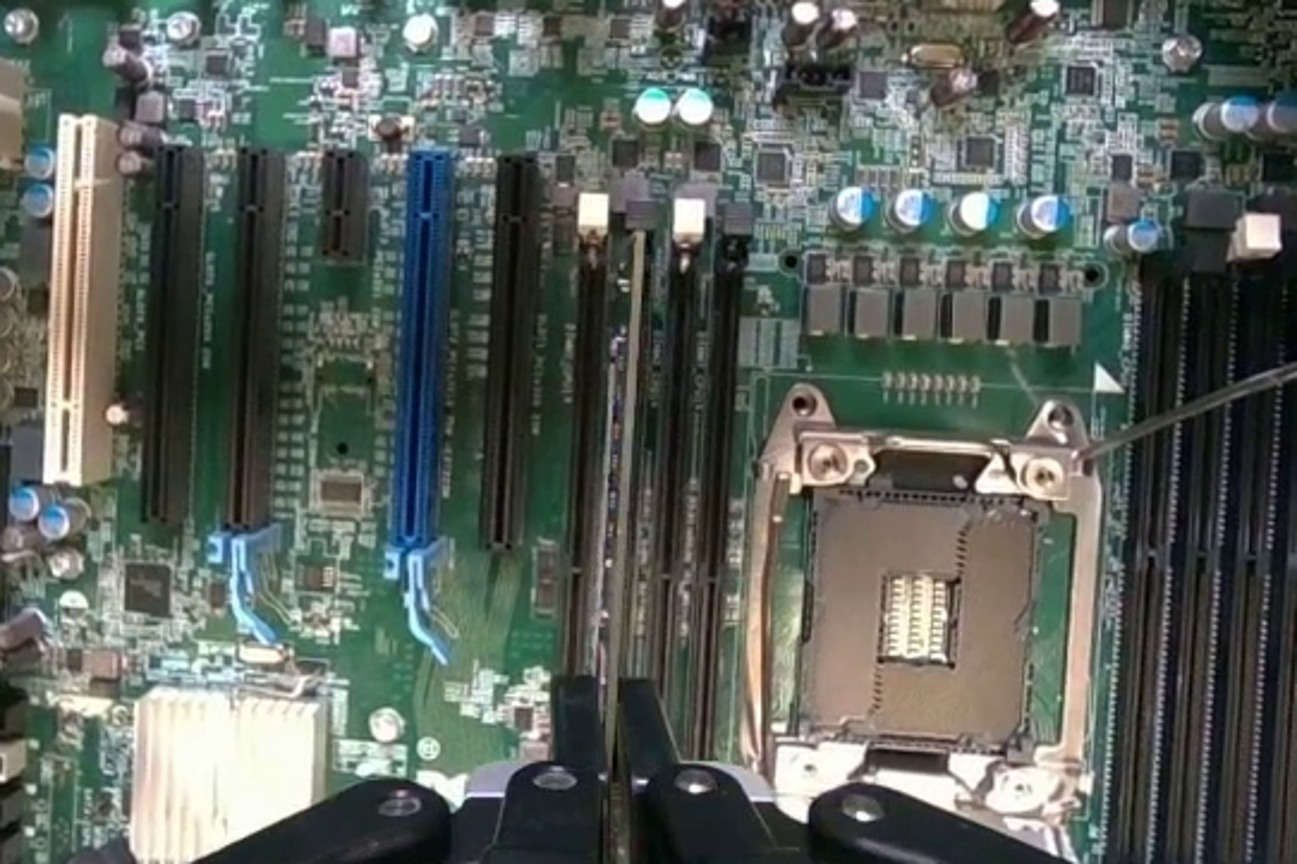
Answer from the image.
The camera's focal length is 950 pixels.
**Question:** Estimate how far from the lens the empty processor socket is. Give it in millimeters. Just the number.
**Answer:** 214

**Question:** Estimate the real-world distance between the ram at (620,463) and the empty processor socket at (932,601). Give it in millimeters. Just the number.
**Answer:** 78

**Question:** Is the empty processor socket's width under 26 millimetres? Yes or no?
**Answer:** no

